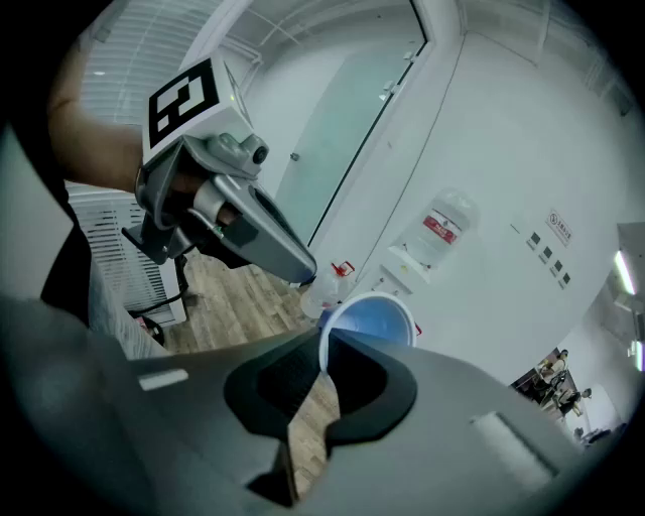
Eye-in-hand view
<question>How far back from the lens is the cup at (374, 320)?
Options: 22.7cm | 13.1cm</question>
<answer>13.1cm</answer>
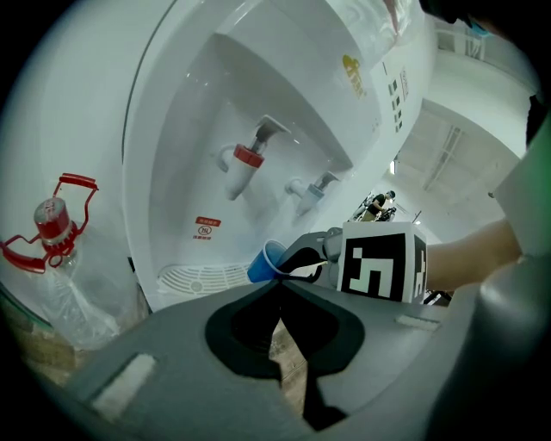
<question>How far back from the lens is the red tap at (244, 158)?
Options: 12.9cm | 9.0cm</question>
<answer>9.0cm</answer>
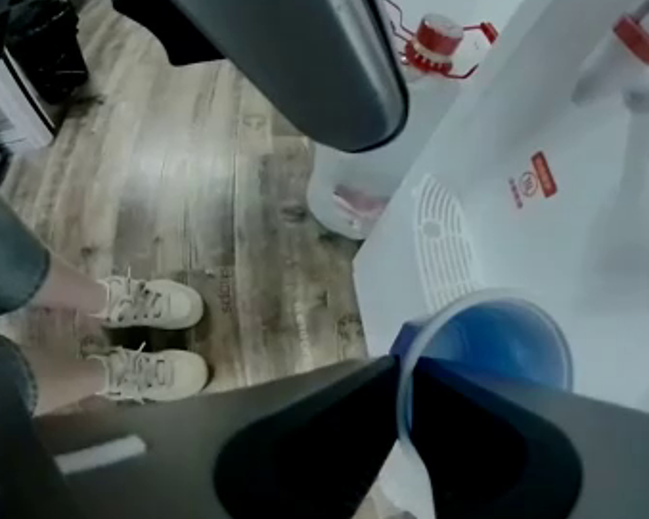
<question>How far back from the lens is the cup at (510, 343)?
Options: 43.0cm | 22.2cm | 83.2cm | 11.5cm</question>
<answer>11.5cm</answer>
